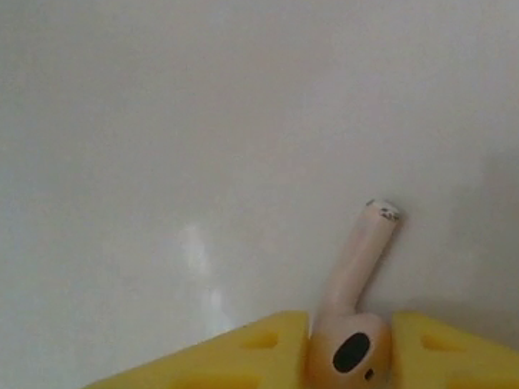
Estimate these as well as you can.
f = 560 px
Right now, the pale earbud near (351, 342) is 0.01 meters from the gripper tips.
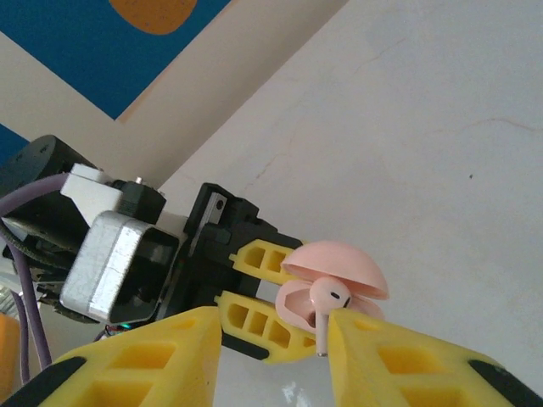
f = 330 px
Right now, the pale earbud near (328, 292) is 0.05 meters from the gripper tips.
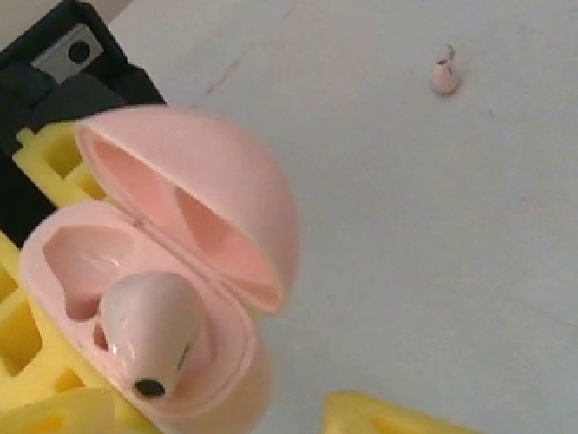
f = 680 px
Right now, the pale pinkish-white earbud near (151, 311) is 0.02 meters from the gripper tips.
